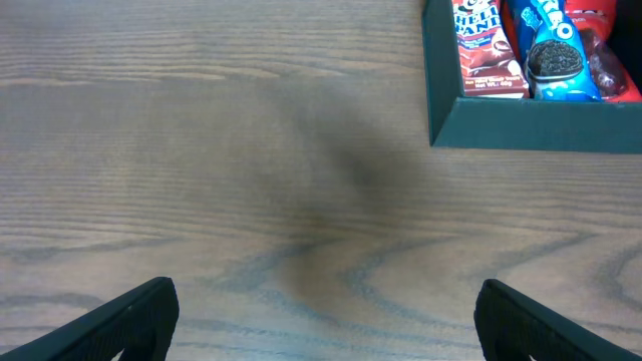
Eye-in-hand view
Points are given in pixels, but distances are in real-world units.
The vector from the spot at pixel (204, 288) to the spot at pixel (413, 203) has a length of twenty centimetres.
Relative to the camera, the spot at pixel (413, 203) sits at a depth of thirty centimetres.
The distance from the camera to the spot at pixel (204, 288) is twenty-eight centimetres.
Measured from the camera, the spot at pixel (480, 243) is twenty-eight centimetres away.
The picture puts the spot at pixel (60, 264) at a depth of twenty-nine centimetres.
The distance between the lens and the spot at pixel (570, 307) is twenty-six centimetres.
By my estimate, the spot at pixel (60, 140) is thirty-four centimetres from the camera.
